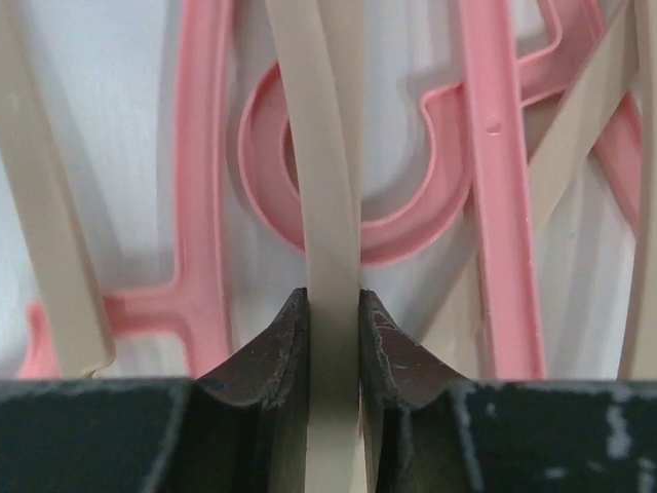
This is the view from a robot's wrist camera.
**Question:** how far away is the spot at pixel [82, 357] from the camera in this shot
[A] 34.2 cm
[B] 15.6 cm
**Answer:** [B] 15.6 cm

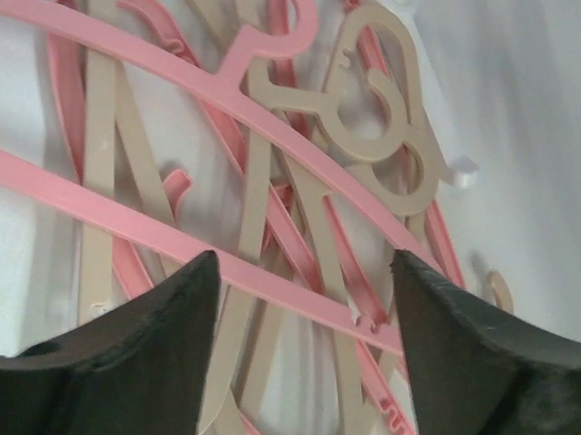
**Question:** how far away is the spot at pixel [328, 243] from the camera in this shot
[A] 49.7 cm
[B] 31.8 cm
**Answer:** [B] 31.8 cm

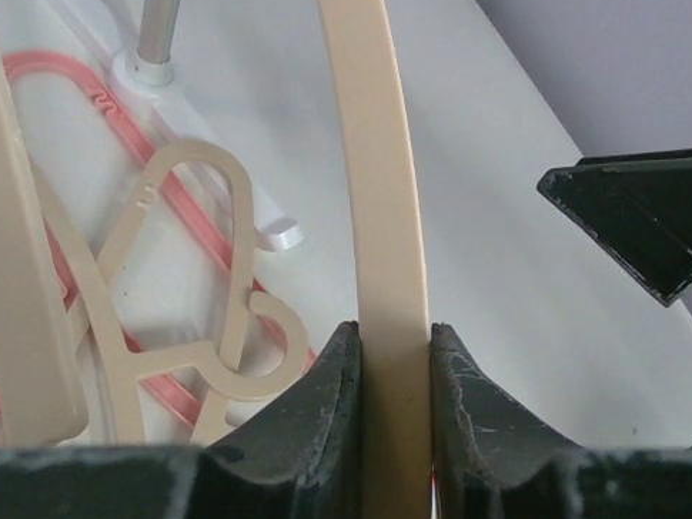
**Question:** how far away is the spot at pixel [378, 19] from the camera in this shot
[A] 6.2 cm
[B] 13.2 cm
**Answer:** [B] 13.2 cm

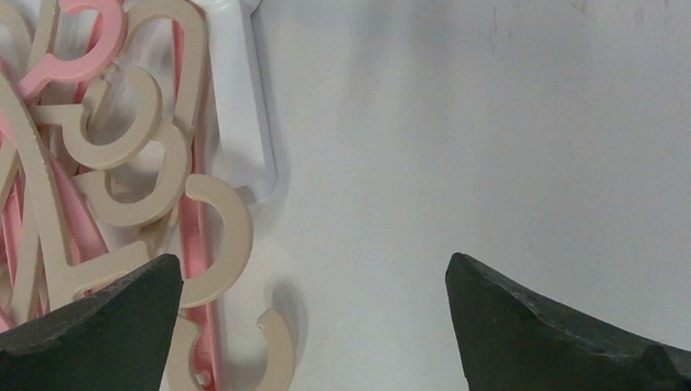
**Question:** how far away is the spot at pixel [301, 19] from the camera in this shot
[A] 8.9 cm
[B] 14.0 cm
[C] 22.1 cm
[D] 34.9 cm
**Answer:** [D] 34.9 cm

